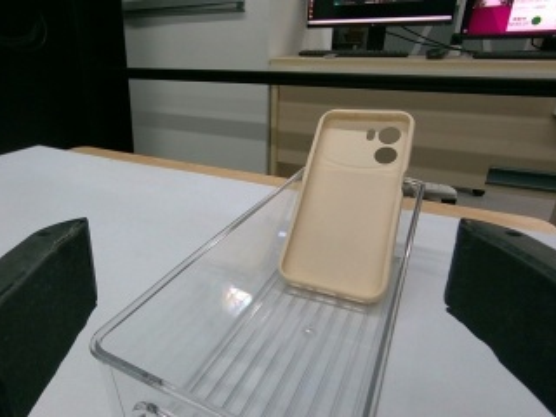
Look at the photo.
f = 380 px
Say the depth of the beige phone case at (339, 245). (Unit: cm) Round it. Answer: 28 cm
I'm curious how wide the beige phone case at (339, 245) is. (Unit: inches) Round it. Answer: 3 in
